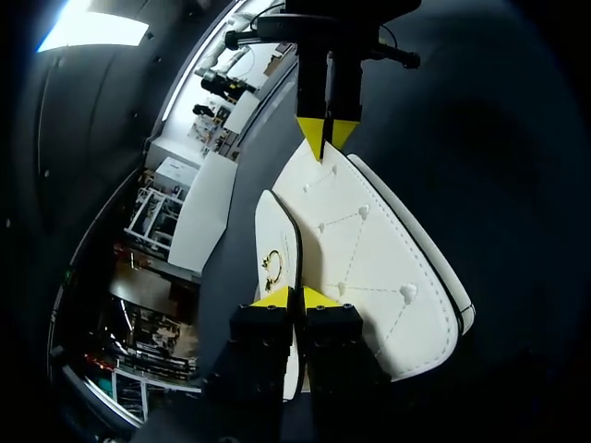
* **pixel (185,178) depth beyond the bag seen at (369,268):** 4.10 metres
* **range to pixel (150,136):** 4.16 metres
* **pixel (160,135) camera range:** 4.47 metres
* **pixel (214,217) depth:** 0.55 metres
